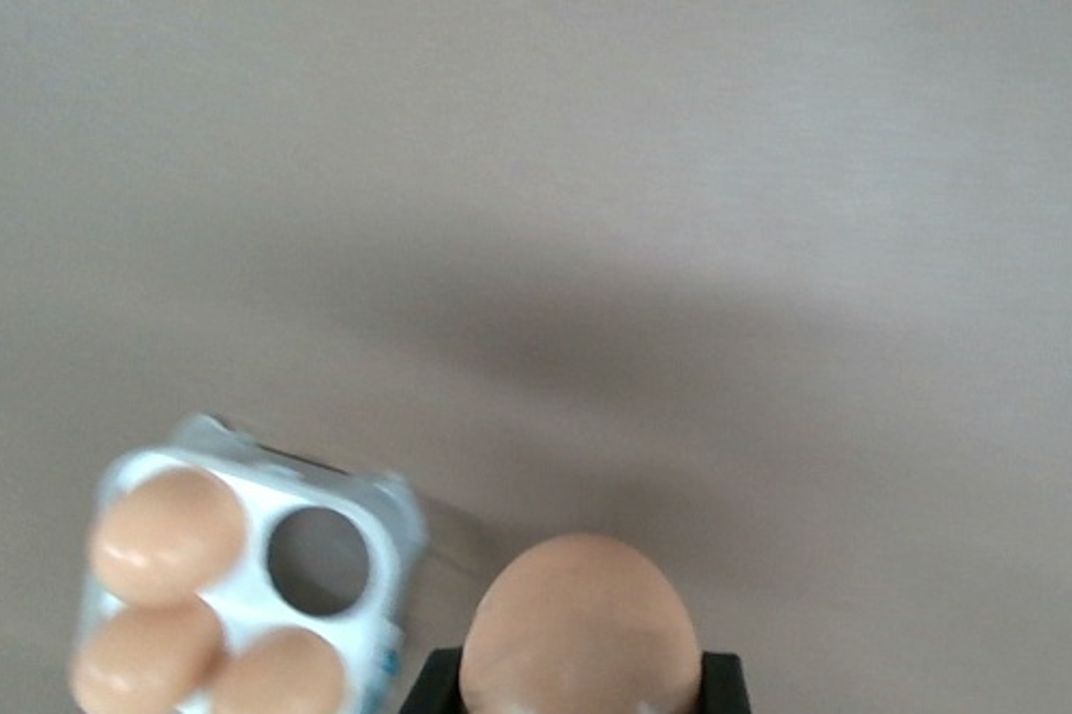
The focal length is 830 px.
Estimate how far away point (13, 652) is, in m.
0.331
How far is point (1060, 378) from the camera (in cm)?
27.7
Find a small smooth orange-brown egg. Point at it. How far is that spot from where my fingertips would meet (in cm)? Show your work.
Where the fingertips would meet: at (589, 700), depth ≈ 16.4 cm
Small smooth orange-brown egg: at (174, 532), depth ≈ 26.1 cm
Forward = object depth - fingertip depth = 26.1 - 16.4 = 9.7 cm
Right of the fingertips ≈ -13.8 cm
Down from the fingertips ≈ -1.7 cm
Distance = √(forward² + right² + down²) = √(9.7² + (-13.8)² + (-1.7)²) = 17.0 cm
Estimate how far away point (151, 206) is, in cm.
29.5
